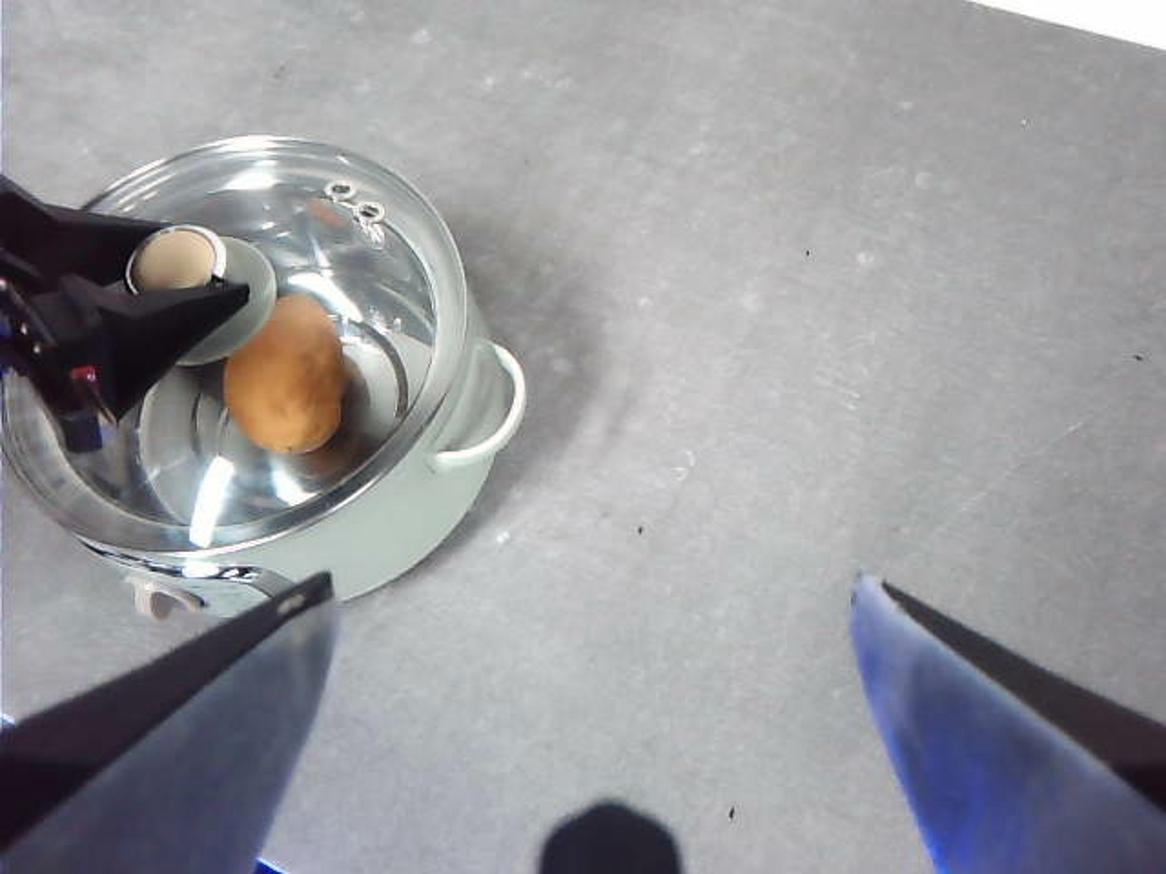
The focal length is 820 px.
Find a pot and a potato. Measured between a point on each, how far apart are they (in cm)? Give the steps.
Pot: at (392, 519), depth ≈ 42.4 cm
Potato: at (285, 377), depth ≈ 44.6 cm
Difference across the image ≈ 9.8 cm
Depth difference = 44.6 - 42.4 = 2.2 cm
Distance = sqrt(difference across the image^2 + depth difference^2) = sqrt(9.8^2 + 2.2^2) = 10.0 cm
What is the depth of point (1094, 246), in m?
0.573
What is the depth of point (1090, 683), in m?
0.460
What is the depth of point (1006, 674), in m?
0.094
